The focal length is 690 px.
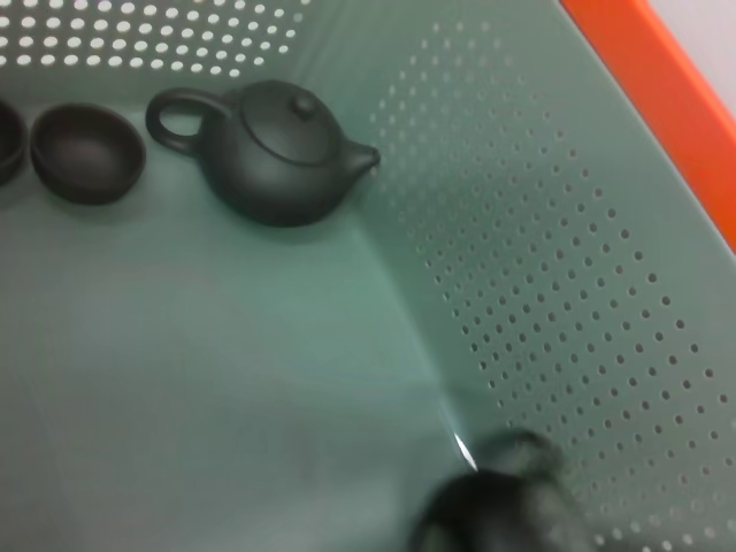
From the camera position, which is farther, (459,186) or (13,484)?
(459,186)

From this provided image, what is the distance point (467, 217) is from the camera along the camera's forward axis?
33.4 centimetres

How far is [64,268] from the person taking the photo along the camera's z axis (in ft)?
0.996

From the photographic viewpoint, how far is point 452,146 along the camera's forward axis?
0.333 metres

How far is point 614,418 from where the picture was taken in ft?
0.947

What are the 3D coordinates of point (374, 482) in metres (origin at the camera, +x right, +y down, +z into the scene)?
(0.000, 0.093, 0.318)

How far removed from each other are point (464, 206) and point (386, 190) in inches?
2.21

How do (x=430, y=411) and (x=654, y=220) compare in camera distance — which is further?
(x=430, y=411)

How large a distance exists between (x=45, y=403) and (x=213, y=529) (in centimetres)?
8.2

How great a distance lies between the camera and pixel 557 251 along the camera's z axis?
0.976 feet

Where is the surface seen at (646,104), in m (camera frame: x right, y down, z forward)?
(0.100, -0.064, 0.258)

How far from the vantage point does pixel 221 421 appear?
0.985 ft

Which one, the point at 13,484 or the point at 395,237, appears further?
the point at 395,237

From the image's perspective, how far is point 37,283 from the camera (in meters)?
0.295

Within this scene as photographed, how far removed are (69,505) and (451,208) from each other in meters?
0.208

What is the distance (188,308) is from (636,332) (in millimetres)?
194

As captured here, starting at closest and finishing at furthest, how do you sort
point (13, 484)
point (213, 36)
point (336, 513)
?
1. point (13, 484)
2. point (336, 513)
3. point (213, 36)

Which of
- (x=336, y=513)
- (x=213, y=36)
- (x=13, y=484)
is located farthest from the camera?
(x=213, y=36)

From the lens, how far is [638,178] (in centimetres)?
26.4

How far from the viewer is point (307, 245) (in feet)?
1.223

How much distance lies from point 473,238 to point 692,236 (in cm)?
10.5

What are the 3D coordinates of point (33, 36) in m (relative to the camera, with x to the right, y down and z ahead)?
(-0.145, -0.103, 0.298)

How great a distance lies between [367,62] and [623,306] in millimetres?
180
